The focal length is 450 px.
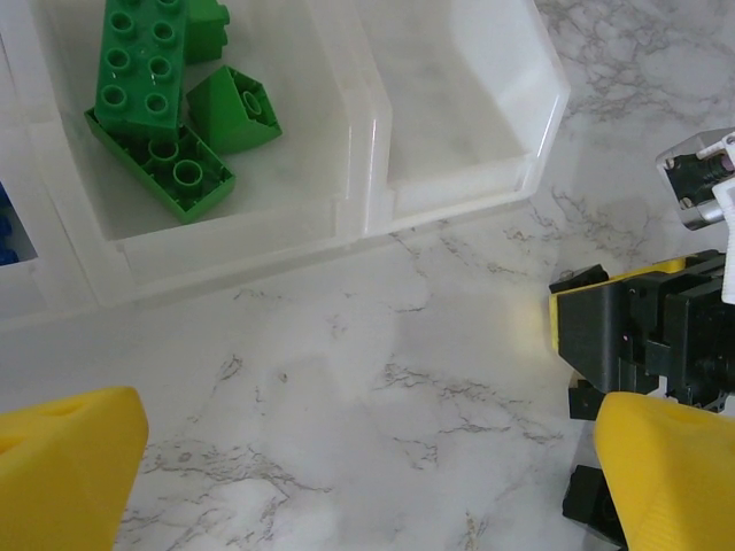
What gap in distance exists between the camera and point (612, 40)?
15.10 inches

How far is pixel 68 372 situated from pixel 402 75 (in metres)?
0.255

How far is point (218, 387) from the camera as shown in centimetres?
21.9

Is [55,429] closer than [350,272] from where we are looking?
Yes

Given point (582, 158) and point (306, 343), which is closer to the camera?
point (306, 343)

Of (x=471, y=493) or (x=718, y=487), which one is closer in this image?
(x=718, y=487)

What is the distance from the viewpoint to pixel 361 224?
223mm

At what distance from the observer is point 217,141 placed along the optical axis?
22.6cm

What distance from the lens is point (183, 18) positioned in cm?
19.6

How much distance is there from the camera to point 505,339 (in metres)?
0.280

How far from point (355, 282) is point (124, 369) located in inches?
4.82

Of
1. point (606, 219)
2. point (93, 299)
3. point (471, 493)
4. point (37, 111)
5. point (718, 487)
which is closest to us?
point (718, 487)

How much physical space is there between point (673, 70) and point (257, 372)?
1.459 feet

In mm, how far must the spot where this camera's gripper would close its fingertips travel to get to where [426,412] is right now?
167

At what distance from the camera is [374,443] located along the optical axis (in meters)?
0.238

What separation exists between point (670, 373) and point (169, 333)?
0.765ft

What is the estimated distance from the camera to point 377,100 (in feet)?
0.625

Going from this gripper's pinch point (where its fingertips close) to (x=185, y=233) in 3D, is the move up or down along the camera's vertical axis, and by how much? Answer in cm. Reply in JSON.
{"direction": "up", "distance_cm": 4.6}

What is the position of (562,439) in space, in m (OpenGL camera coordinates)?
(0.122, -0.103, -0.277)

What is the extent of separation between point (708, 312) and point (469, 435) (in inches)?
5.25

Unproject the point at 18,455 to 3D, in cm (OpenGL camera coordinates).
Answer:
(-5.1, -2.7, -6.6)

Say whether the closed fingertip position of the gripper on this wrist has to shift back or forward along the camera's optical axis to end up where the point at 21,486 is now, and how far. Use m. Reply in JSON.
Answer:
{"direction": "back", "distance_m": 0.032}

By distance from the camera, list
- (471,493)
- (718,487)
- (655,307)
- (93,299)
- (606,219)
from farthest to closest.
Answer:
(606,219) → (471,493) → (655,307) → (93,299) → (718,487)

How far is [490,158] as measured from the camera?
0.954 feet

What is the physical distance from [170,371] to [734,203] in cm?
25.9

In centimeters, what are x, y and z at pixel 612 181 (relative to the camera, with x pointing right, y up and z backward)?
(19.0, 7.1, -34.4)

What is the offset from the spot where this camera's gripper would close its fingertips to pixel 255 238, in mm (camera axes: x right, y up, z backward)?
(-50, 45, -104)
